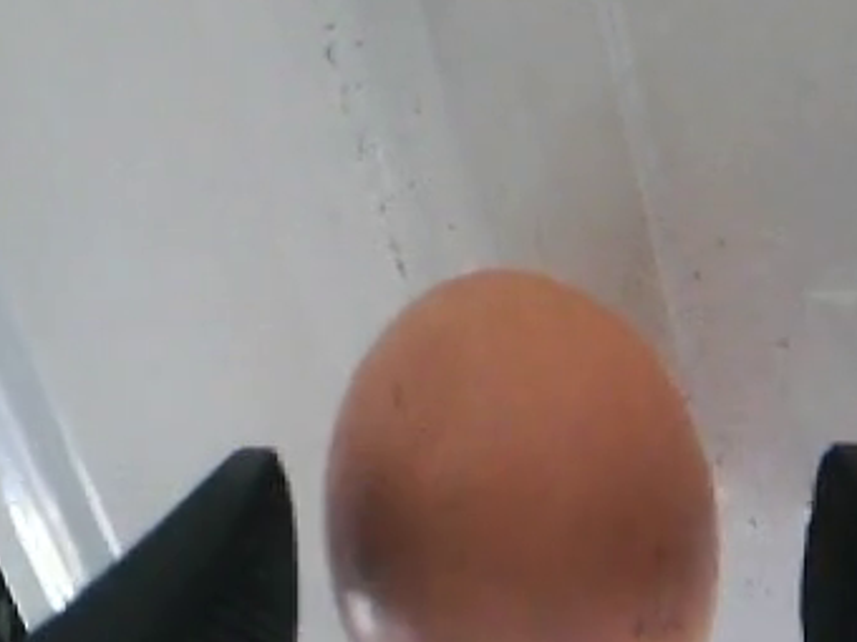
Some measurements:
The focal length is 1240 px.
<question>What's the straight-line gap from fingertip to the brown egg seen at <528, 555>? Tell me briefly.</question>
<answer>From the end effector fingertips to the brown egg seen at <528, 555> it is 0.005 m.</answer>
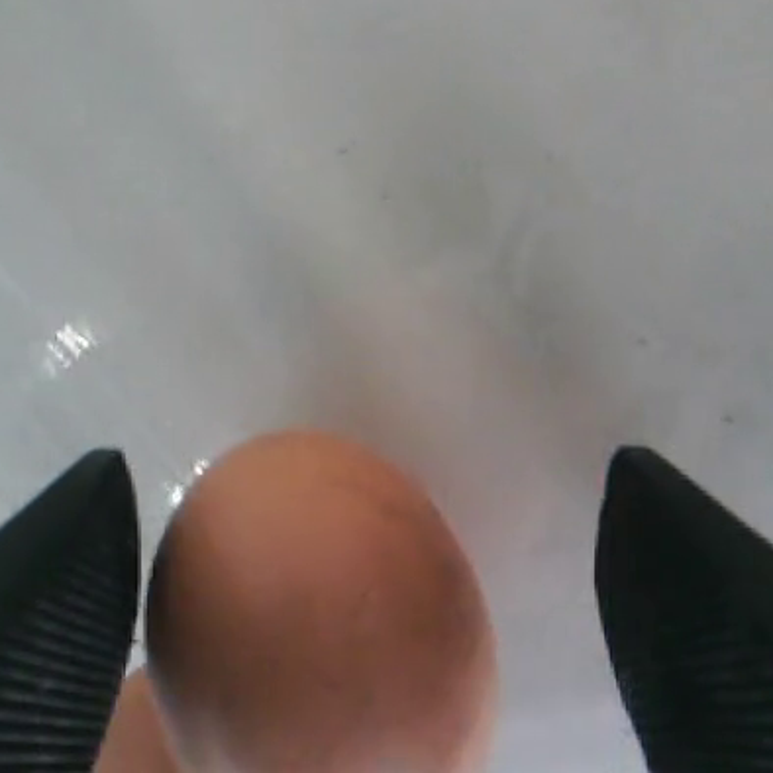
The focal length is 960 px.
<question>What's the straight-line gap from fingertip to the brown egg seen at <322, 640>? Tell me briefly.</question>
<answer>From the end effector fingertips to the brown egg seen at <322, 640> it is 0.021 m.</answer>
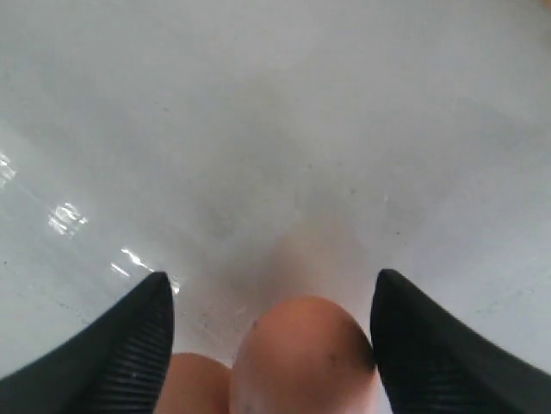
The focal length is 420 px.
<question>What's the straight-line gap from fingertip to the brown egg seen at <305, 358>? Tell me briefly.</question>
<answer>From the end effector fingertips to the brown egg seen at <305, 358> it is 0.023 m.</answer>
